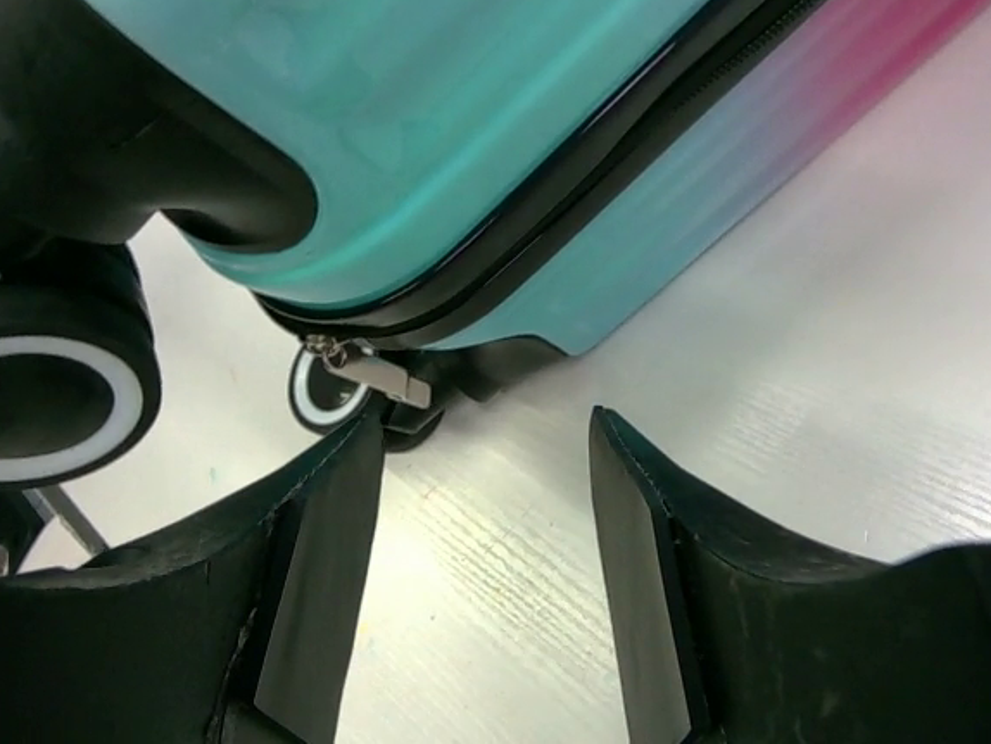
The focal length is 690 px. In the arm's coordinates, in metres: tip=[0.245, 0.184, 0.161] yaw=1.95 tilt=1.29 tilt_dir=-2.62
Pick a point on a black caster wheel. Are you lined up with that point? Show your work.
Black caster wheel: pixel (54, 359)
Spot straight below the gripper: (659, 502)
Error right in the image ≈ -0.074 m
Error up in the image ≈ 0.010 m
Image right, in the arm's axes = (cos(yaw), sin(yaw)) = (cos(1.95), sin(1.95)) = (-0.370, 0.929)
Image up, in the arm's axes = (-sin(yaw), cos(yaw)) = (-0.929, -0.370)
Move = error right * image right + error up * image up = -0.074 * (-0.370, 0.929) + 0.010 * (-0.929, -0.370) = (0.018, -0.072) m
Target = tip + move = (0.245, 0.184) + (0.018, -0.072) = (0.263, 0.112) m
Length of the move = sqrt(0.018^2 + (-0.072)^2) = 0.074 m
Lined up (within 0.02 m)? 0.074 >= 0.02, so no
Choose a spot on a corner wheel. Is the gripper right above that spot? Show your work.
Corner wheel: pixel (323, 399)
Spot straight below the gripper: (659, 502)
Error right in the image ≈ -0.121 m
Error up in the image ≈ 0.043 m
Image right, in the arm's axes = (cos(yaw), sin(yaw)) = (cos(1.95), sin(1.95)) = (-0.370, 0.929)
Image up, in the arm's axes = (-sin(yaw), cos(yaw)) = (-0.929, -0.370)
Move = error right * image right + error up * image up = -0.121 * (-0.370, 0.929) + 0.043 * (-0.929, -0.370) = (0.005, -0.128) m
Target = tip + move = (0.245, 0.184) + (0.005, -0.128) = (0.250, 0.056) m
Length of the move = sqrt(0.005^2 + (-0.128)^2) = 0.128 m
Lined up (within 0.02 m)? 0.128 >= 0.02, so no
